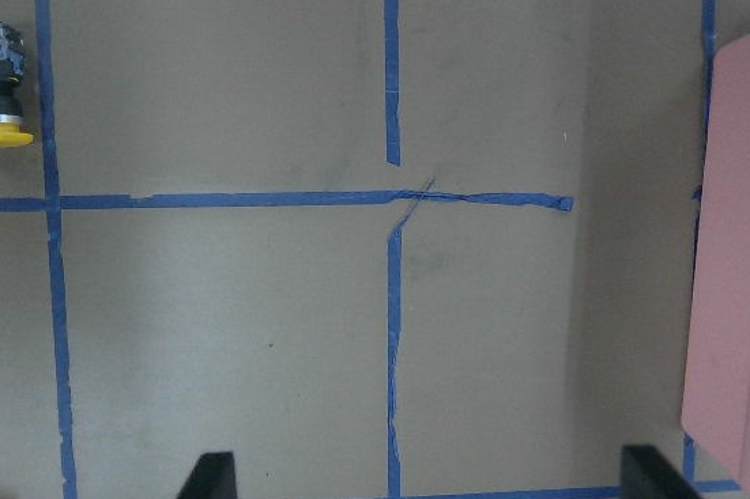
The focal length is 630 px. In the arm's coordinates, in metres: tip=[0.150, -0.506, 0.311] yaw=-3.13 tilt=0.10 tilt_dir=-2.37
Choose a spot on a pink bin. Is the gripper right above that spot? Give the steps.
Pink bin: at (747, 366)
Where the gripper would land: (364, 294)
Gap right in the picture ≈ 0.247 m
Gap up in the picture ≈ -0.045 m
Picture right, in the arm's axes = (cos(yaw), sin(yaw)) = (cos(-3.13), sin(-3.13)) = (-1.000, -0.012)
Picture up, in the arm's axes = (-sin(yaw), cos(yaw)) = (0.012, -1.000)
Move = gap right × picture right + gap up × picture up = 0.247 × (-1.000, -0.012) + (-0.045) × (0.012, -1.000) = (-0.248, 0.042) m
New position = tip + move = (0.150, -0.506) + (-0.248, 0.042) = (-0.098, -0.464) m
Length of the move = √((-0.248)² + 0.042²) = 0.252 m
Lined up (within 0.02 m)? 0.252 ≥ 0.02, so no
